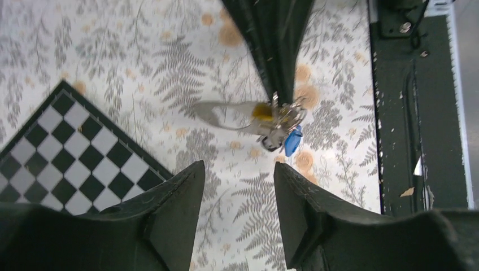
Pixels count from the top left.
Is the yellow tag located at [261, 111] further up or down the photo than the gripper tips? In the photo, the yellow tag located at [261, 111] appears further up.
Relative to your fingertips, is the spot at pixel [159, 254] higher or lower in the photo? The spot at pixel [159, 254] is lower in the photo.
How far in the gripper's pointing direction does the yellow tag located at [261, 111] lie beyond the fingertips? Looks like 0.051m.
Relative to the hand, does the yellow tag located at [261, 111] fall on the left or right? Right for the yellow tag located at [261, 111].
